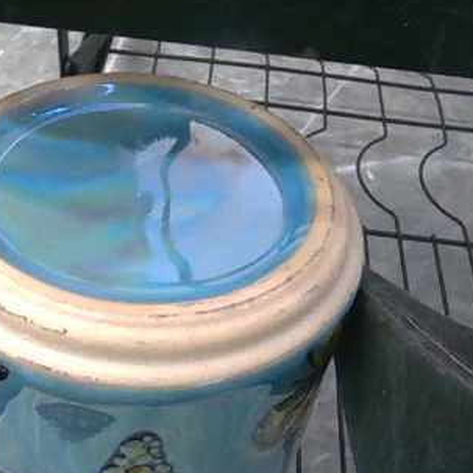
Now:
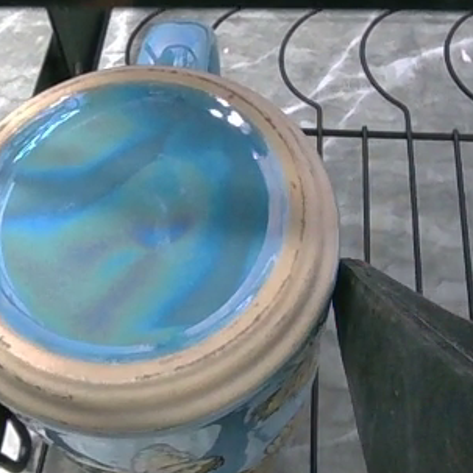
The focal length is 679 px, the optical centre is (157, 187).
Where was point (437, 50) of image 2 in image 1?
[349, 168]
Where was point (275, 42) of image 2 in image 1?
hidden
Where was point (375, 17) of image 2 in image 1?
[301, 137]
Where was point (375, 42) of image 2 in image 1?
hidden
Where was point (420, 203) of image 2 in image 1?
hidden
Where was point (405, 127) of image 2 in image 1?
hidden
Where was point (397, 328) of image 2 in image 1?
on the gripper
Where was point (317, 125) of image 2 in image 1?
hidden
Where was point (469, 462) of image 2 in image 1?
on the gripper
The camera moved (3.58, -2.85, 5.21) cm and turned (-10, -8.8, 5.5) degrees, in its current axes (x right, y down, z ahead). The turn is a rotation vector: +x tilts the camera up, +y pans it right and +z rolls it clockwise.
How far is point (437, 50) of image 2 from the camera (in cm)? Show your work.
Match in image 1: (349, 168)
Lens distortion: small
Corrected for the turn = (349, 168) rotated by (10, 8.8, -5.5) degrees = (465, 17)
Shift in y = 17 − 50 = -33 px
Pixels from centre = 17 − 187 = -170 px
Depth = (focal length × move down − pixels from centre × move ahead) ÷ shift = (679 × (-2.85) − (-170) × 5.21) ÷ (-33) = (-1935.15 − (-885.7)) ÷ (-33) = -1049.45 ÷ (-33) = 31.8 cm
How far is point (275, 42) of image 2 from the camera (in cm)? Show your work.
Match in image 1: hidden, so can't triangulate
Depth by eye ≈ 34.1 cm
